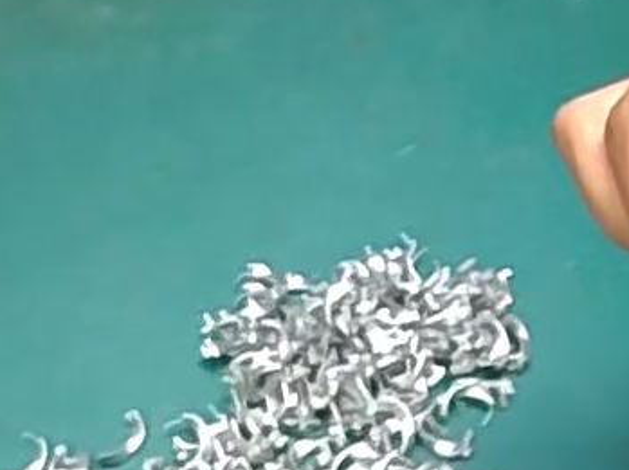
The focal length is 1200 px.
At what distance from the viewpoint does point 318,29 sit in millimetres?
510

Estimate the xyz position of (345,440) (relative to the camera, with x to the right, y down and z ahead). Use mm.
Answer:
(10, 63, 376)

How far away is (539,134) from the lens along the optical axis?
45.4cm

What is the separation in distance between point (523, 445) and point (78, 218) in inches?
7.55

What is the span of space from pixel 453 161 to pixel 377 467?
136mm

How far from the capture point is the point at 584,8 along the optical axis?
0.50 m

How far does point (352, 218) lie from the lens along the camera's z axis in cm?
43.7

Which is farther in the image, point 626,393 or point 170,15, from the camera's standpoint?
point 170,15

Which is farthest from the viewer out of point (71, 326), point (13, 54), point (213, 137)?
point (13, 54)

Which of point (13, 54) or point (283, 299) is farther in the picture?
point (13, 54)

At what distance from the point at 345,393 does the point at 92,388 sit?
85mm

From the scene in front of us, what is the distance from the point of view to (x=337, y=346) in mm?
392

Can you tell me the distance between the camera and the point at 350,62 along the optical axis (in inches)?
19.53

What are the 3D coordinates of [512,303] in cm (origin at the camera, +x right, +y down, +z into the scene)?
(6.6, 2.3, 40.3)

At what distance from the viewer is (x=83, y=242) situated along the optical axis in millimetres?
453

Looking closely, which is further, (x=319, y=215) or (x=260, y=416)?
(x=319, y=215)

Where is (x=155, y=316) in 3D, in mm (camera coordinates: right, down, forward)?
(-55, 28, 423)

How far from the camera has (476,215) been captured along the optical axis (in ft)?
1.42

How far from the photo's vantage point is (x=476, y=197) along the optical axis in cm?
43.8

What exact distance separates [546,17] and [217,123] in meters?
0.15

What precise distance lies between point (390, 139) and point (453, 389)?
12.1 centimetres

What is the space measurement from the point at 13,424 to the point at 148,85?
0.16m

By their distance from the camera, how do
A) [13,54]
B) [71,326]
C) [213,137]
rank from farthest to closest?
1. [13,54]
2. [213,137]
3. [71,326]
